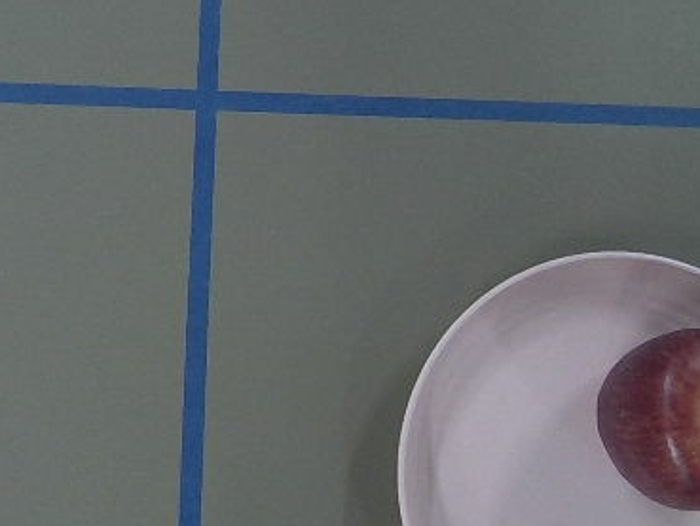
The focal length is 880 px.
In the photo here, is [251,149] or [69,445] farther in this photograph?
[251,149]

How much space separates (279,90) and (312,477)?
0.188 m

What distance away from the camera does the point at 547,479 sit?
412mm

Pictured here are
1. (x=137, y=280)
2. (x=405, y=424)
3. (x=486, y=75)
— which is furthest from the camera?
(x=486, y=75)

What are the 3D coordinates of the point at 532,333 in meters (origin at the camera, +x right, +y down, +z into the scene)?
(0.086, 0.033, 0.418)

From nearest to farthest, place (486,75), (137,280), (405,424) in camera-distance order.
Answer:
1. (405,424)
2. (137,280)
3. (486,75)

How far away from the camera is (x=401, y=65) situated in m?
0.440

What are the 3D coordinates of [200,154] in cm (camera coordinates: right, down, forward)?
(-7.3, -5.3, 42.7)

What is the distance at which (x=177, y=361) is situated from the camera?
0.411 m

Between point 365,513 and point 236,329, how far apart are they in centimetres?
10.5

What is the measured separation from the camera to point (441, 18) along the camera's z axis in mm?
445

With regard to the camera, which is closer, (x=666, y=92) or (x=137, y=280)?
(x=137, y=280)

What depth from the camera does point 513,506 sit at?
0.408 m

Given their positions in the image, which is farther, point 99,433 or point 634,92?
point 634,92

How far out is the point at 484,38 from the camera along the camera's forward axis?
0.445 meters

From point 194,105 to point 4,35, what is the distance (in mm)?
99

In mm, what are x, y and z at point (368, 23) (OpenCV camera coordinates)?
(9, -119, 442)

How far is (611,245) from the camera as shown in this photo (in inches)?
17.15

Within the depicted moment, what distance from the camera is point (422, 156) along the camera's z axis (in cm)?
43.5

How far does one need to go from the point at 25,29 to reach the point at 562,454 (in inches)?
12.97

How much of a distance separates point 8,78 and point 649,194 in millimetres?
319

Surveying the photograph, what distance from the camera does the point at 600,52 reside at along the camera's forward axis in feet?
1.472

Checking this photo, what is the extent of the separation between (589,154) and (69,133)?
25.4 cm
